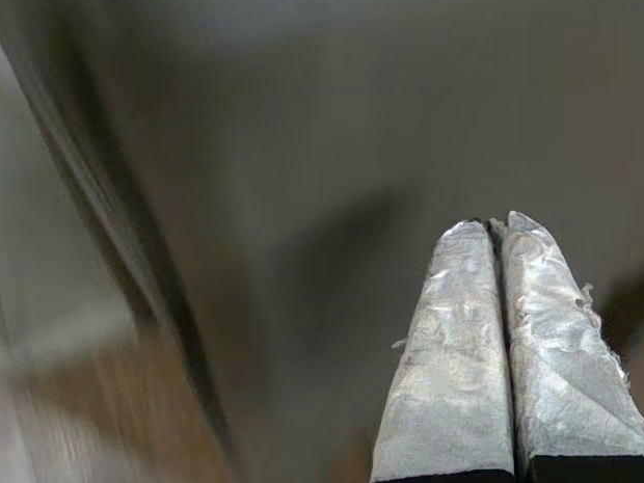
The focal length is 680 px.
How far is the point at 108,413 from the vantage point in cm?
85.7

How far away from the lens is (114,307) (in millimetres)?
939

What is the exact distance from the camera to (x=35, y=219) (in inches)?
40.10

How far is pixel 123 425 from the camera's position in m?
0.85

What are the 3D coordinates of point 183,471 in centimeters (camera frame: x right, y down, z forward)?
(-16.0, 27.3, 82.3)

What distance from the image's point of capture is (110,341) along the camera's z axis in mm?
912

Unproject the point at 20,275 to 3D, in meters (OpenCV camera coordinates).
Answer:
(-0.391, 0.048, 0.965)

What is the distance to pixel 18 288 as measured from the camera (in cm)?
95.4

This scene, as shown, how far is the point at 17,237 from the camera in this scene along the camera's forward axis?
1.00 m

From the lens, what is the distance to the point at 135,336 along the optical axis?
917 millimetres

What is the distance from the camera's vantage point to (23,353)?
90.0 centimetres

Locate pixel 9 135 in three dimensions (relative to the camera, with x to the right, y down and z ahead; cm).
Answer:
(-46.0, -15.6, 111.1)
